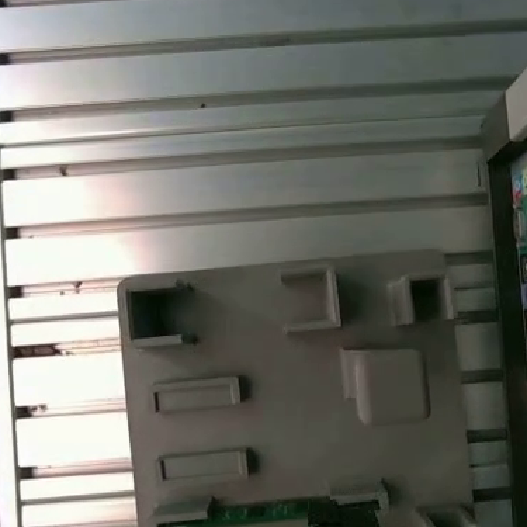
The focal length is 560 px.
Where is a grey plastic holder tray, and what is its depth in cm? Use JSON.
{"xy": [287, 384], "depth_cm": 36.0}
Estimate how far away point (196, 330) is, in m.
0.36
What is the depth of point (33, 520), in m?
0.36
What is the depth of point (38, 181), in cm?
37.0
